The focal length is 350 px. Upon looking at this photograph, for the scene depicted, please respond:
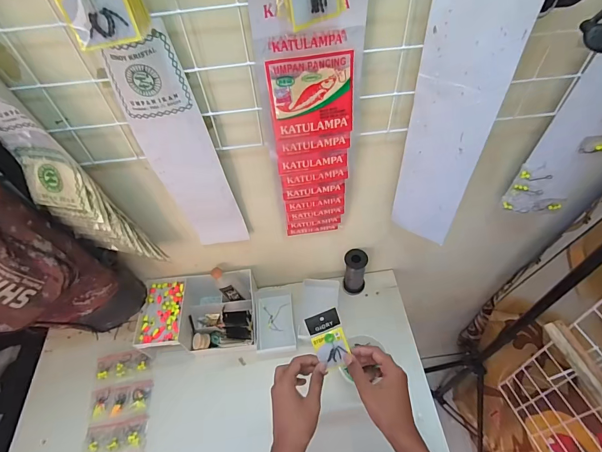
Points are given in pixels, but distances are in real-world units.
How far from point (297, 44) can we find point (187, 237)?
1.344ft

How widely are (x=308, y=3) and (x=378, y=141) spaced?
0.939 feet

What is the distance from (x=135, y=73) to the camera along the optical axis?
369 millimetres

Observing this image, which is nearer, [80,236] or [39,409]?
[80,236]

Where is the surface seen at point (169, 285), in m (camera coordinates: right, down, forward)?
(-0.286, 0.130, 0.754)

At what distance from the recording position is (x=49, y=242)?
0.489 metres

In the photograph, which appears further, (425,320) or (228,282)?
(425,320)

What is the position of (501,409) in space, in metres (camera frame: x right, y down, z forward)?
(0.605, 0.554, 1.046)

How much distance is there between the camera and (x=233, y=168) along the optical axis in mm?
530

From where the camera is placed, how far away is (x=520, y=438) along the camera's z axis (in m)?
0.950

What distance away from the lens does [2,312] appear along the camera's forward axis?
19.19 inches

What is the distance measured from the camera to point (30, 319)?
524 millimetres

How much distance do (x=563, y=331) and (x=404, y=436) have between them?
361 millimetres

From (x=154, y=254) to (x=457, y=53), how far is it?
0.532 metres

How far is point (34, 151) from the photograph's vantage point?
442 mm

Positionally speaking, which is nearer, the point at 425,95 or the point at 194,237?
the point at 425,95

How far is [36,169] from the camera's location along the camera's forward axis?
17.77 inches

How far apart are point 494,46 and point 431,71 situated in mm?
67

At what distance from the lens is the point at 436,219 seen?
0.566 meters

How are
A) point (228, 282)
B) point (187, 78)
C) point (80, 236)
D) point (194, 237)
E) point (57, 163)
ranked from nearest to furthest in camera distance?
1. point (187, 78)
2. point (57, 163)
3. point (80, 236)
4. point (194, 237)
5. point (228, 282)

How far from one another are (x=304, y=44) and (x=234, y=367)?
24.45 inches

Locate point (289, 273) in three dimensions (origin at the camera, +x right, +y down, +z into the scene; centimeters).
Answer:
(-2.7, 11.1, 80.8)

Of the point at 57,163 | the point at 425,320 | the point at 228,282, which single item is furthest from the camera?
the point at 425,320
